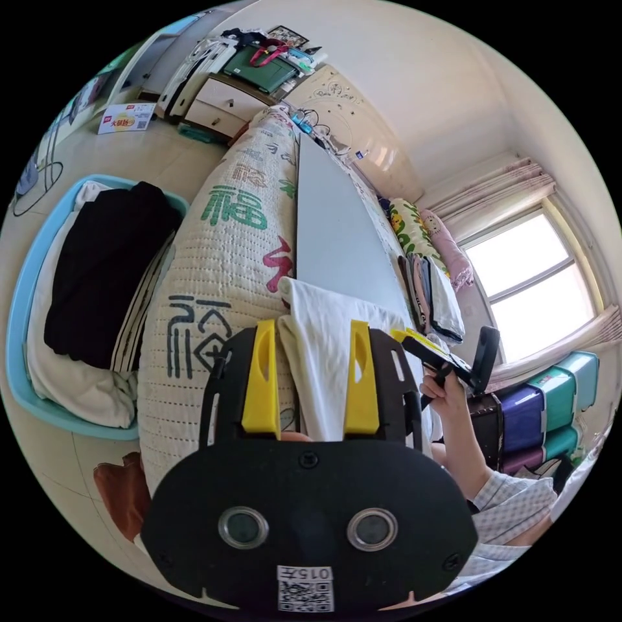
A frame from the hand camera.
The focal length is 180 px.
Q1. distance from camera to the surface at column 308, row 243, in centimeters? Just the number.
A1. 27.5

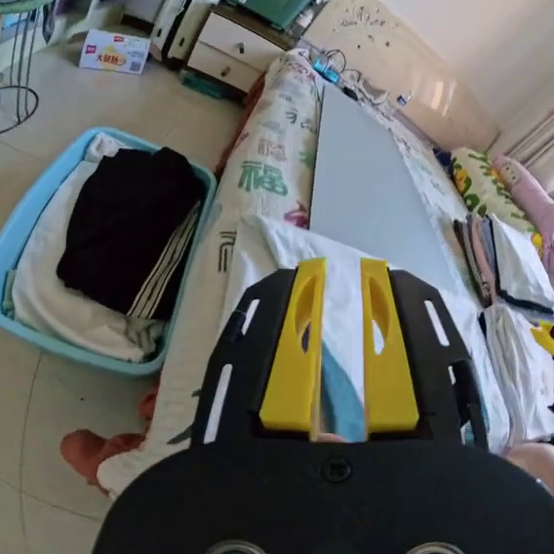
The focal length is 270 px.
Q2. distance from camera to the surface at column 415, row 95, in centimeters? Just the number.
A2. 172.2

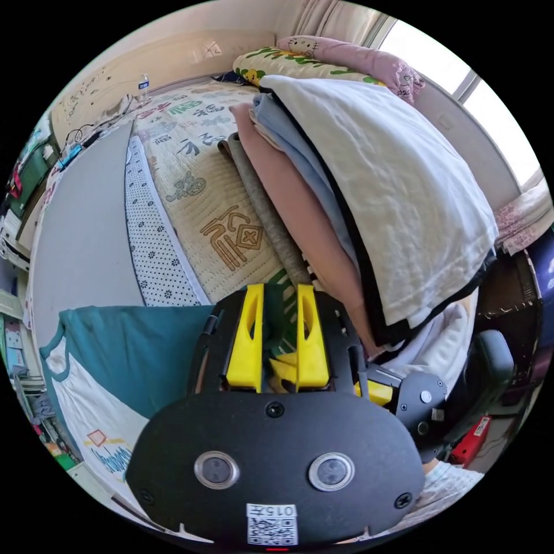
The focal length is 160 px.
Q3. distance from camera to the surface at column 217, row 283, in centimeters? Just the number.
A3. 19.3

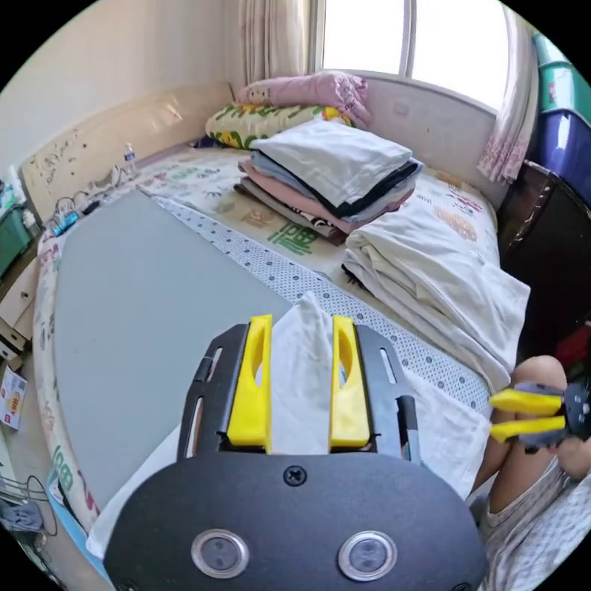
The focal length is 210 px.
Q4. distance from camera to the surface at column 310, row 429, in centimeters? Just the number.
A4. 20.2

